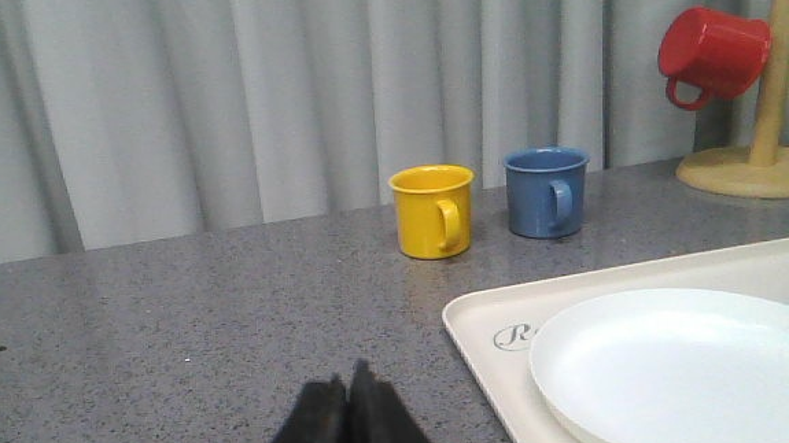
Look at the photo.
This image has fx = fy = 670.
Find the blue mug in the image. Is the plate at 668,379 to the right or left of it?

right

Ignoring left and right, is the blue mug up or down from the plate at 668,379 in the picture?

up

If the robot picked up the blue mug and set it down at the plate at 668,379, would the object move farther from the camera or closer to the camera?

closer

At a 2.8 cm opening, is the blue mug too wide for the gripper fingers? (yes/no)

yes

